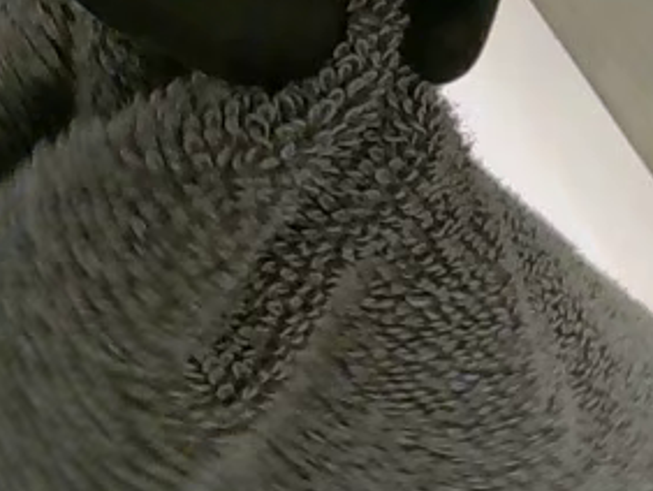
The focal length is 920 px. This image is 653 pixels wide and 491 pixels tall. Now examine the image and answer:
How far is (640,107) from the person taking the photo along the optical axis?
74.1cm

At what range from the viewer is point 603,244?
23.29 inches

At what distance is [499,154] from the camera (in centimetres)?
57.9

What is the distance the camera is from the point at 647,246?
63.1cm

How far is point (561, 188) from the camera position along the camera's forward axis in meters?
0.605

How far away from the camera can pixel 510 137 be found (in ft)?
1.981

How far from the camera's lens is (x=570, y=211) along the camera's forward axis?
59.2cm

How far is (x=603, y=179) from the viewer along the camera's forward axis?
25.98 inches

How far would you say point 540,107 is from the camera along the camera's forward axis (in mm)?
672
